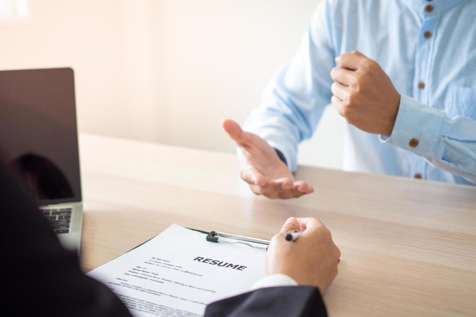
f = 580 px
Input: i need the depth for the white shirt cuff at column 274, row 281
Answer in cm. Answer in a sentence.
Output: It's about 74.5 cm away.
